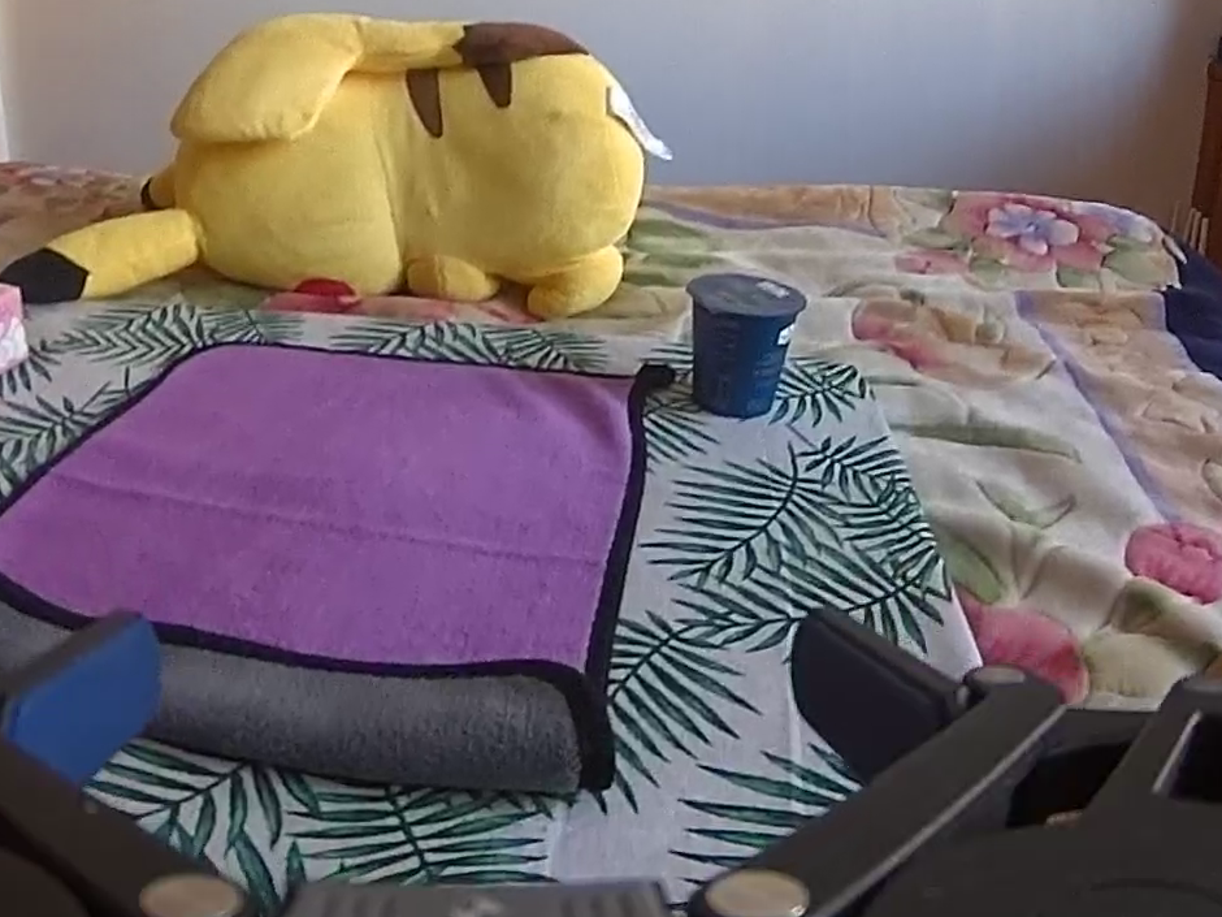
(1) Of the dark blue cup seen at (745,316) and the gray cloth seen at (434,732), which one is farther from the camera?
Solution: The dark blue cup sits farther back.
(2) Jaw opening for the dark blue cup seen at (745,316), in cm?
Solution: Roughly 5.3 cm.
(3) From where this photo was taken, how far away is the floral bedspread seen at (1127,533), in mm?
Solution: The floral bedspread seen at (1127,533) sits about 438 mm away.
